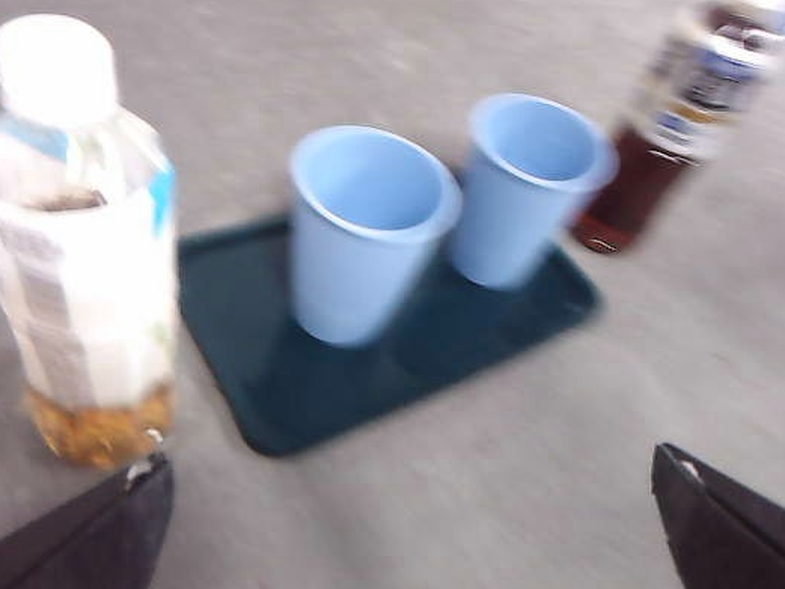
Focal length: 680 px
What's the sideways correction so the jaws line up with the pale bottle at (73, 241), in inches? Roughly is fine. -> left by 5 inches
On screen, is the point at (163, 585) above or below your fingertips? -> below
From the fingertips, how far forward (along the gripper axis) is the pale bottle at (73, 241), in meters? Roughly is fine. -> 0.12 meters
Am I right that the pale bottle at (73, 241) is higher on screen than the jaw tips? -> yes
